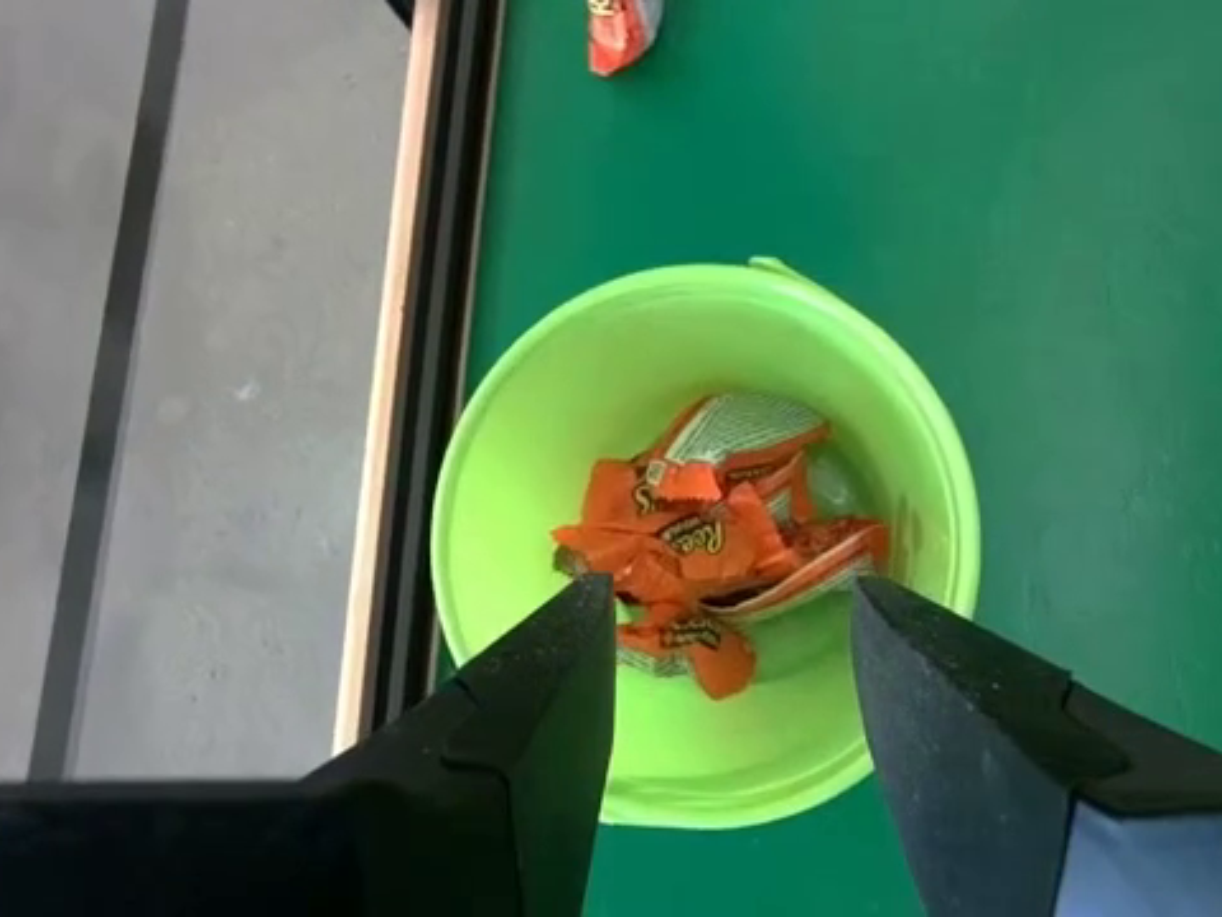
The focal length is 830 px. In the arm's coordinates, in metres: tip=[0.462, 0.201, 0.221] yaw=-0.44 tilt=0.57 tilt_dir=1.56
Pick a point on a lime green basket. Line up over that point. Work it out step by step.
Lime green basket: at (487, 459)
Going straight down, the gripper lands at: (836, 608)
Offset right in the picture ≈ -0.095 m
Offset up in the picture ≈ 0.044 m
Picture right, in the arm's axes = (cos(yaw), sin(yaw)) = (cos(-0.44), sin(-0.44)) = (0.905, -0.426)
Picture up, in the arm's axes = (-sin(yaw), cos(yaw)) = (0.426, 0.905)
Move = offset right · picture right + offset up · picture up = -0.095 · (0.905, -0.426) + 0.044 · (0.426, 0.905) = (-0.067, 0.080) m
New position = tip + move = (0.462, 0.201) + (-0.067, 0.080) = (0.395, 0.281) m
Distance to move = √((-0.067)² + 0.080²) = 0.104 m
Lined up before the move (within 0.02 m)? 0.104 ≥ 0.02, so no
